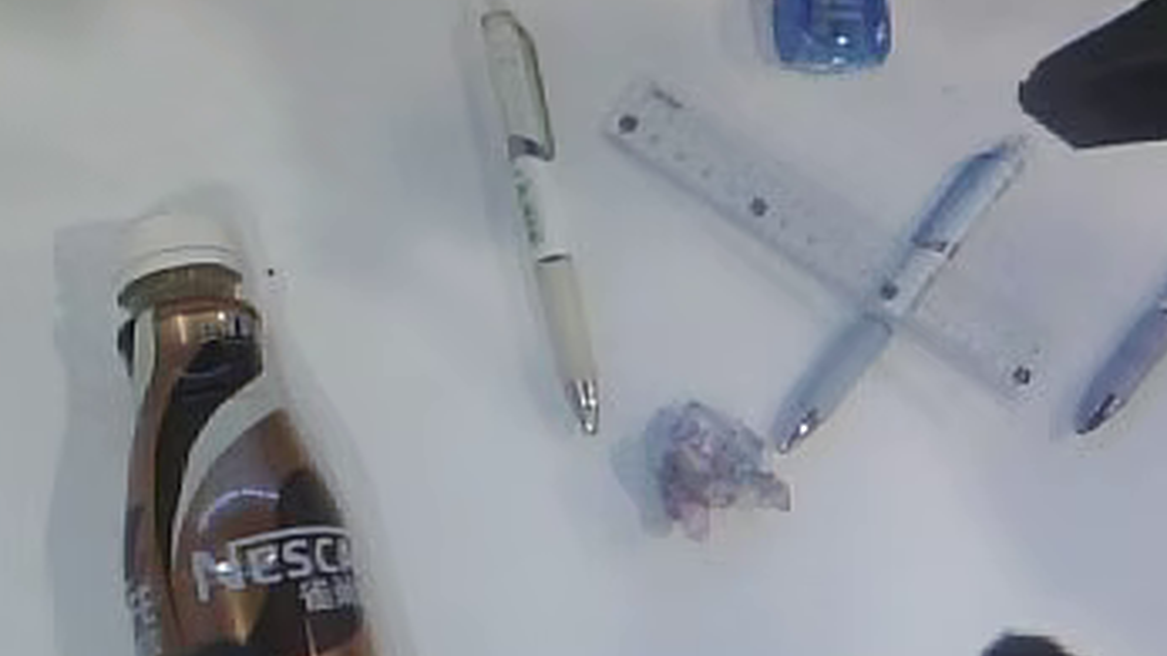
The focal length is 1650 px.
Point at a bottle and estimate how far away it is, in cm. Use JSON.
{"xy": [243, 560], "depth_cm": 40.7}
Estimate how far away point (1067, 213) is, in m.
0.571
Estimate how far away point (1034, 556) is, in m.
0.528
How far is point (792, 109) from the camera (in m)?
0.554
